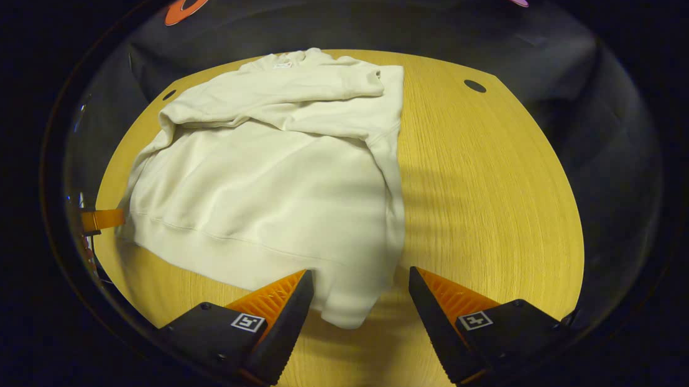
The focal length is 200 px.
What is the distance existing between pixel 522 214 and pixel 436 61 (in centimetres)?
48.4

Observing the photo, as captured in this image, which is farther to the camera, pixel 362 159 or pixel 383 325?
pixel 362 159

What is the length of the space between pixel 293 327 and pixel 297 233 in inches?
3.90

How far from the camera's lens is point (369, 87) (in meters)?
0.26

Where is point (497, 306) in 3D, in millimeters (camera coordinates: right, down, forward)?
(74, 67, 62)

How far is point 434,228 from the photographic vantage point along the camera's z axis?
181 millimetres

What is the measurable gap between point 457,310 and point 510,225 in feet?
0.56

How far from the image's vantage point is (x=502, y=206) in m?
0.18

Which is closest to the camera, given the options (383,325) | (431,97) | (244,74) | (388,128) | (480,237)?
(383,325)

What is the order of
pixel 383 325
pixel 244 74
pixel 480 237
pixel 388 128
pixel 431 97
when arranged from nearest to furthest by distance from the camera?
1. pixel 383 325
2. pixel 480 237
3. pixel 388 128
4. pixel 431 97
5. pixel 244 74

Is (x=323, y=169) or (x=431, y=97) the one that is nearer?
(x=323, y=169)

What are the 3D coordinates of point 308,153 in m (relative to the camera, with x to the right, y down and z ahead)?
(-0.040, -0.050, 0.214)

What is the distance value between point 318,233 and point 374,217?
53 millimetres

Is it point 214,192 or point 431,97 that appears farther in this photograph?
point 431,97

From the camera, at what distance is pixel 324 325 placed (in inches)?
5.49

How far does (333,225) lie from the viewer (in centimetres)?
17.8

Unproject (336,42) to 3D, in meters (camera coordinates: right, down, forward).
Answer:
(-0.034, -0.459, 0.389)

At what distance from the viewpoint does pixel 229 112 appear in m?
0.24

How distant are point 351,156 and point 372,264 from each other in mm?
127

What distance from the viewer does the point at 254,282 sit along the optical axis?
0.15 meters

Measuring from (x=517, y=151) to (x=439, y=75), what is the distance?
0.26 m

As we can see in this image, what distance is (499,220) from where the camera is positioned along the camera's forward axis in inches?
6.99

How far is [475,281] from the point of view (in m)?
0.15
